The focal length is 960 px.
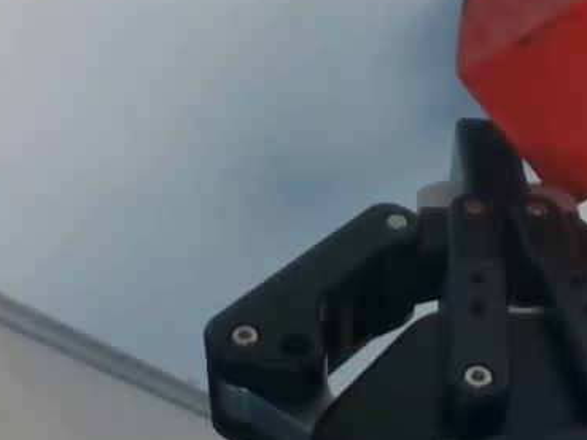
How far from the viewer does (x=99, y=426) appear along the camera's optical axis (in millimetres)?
458

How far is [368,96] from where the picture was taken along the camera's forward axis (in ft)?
1.006

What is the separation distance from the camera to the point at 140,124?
329 mm

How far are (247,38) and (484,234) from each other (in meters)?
0.141

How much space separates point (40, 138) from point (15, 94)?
1.8cm

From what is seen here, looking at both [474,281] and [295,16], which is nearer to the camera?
[474,281]

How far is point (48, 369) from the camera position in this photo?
43.3cm

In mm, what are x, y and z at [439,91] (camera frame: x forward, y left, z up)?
(301, -45, 40)

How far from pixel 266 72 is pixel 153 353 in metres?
0.154

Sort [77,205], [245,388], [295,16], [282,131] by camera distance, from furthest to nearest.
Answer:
[77,205], [282,131], [295,16], [245,388]

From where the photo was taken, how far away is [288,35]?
0.297 m

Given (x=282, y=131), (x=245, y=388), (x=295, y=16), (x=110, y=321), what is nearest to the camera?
(x=245, y=388)

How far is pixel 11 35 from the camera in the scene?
314 mm

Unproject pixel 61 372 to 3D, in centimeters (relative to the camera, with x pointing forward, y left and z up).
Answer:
(43.4, 10.2, -6.8)

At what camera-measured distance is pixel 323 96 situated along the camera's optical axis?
12.18 inches

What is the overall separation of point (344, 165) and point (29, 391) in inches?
8.10

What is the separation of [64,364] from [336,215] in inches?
6.20

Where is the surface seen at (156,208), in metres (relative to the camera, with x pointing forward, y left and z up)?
(0.354, 0.049, 0.004)

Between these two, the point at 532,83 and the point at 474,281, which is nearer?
the point at 474,281

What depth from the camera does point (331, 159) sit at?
326mm

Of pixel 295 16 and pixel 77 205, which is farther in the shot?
pixel 77 205

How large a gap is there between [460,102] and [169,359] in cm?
18.0

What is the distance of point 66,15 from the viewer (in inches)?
12.01
